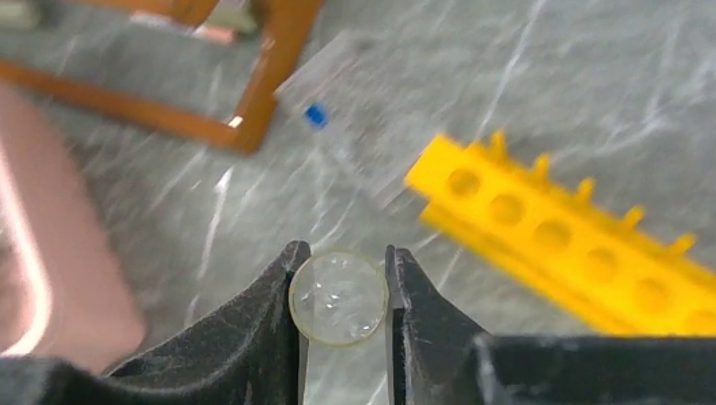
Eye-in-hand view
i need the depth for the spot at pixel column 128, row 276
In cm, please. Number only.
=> 52.2
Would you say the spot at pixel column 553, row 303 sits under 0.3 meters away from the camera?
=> no
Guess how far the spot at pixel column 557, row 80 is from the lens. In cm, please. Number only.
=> 47.9
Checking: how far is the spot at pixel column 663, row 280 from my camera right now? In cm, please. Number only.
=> 33.0
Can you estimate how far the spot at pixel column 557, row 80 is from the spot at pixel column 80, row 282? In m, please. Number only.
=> 0.400
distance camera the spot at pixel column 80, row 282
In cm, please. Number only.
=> 43.2
